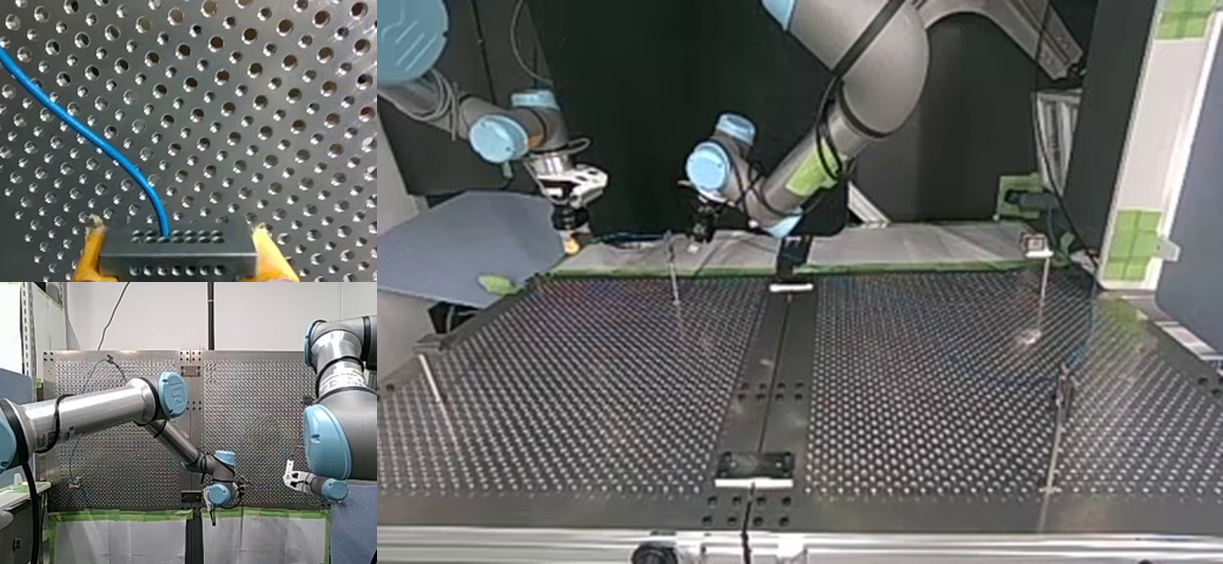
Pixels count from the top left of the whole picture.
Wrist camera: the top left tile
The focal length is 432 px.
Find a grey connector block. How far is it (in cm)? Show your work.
Pixel: (177, 259)
Edges: (99, 264), (254, 249)
Size in pixels = sqrt((254 - 99)^2 + (264 - 249)^2) = 156 px
Real size ≈ 4.0 cm
Distance = focal length * real size / size in pixels = 432 * 4.0 / 156 = 11.1 cm
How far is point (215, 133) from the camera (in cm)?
28.2
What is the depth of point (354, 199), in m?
0.288
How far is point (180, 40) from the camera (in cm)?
26.1
